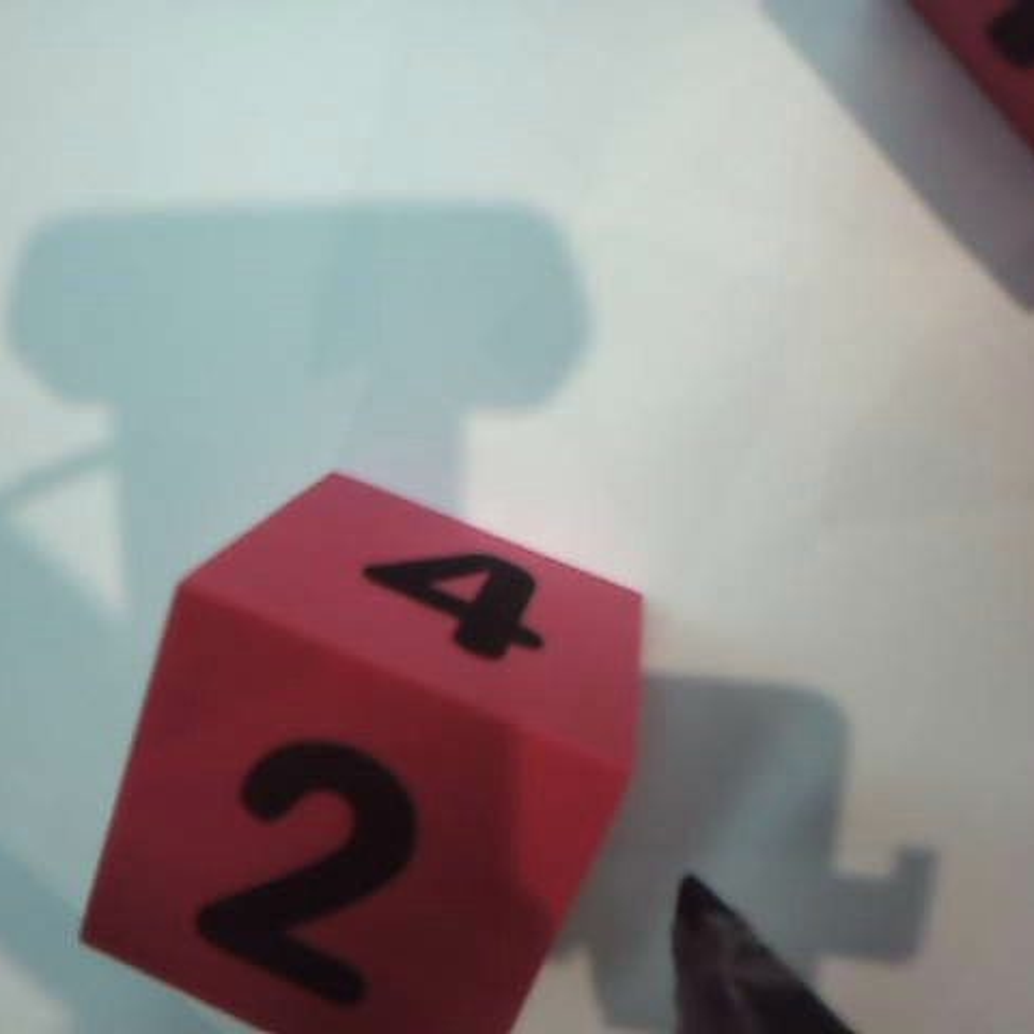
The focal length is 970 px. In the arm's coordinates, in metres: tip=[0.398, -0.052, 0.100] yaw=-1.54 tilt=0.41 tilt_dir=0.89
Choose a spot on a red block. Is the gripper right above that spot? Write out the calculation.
Red block: at (362, 757)
Going straight down, the gripper lands at: (337, 850)
Error right in the picture: about 0.002 m
Error up in the picture: about 0.011 m
Picture right, in the arm's axes = (cos(yaw), sin(yaw)) = (cos(-1.54), sin(-1.54)) = (0.031, -1.000)
Picture up, in the arm's axes = (-sin(yaw), cos(yaw)) = (1.000, 0.031)
Move = error right * picture right + error up * picture up = 0.002 * (0.031, -1.000) + 0.011 * (1.000, 0.031) = (0.011, -0.002) m
New position = tip + move = (0.398, -0.052) + (0.011, -0.002) = (0.409, -0.054) m
Distance to move = sqrt(0.011^2 + (-0.002)^2) = 0.011 m
Lined up (within 0.02 m)? 0.011 < 0.02, so yes
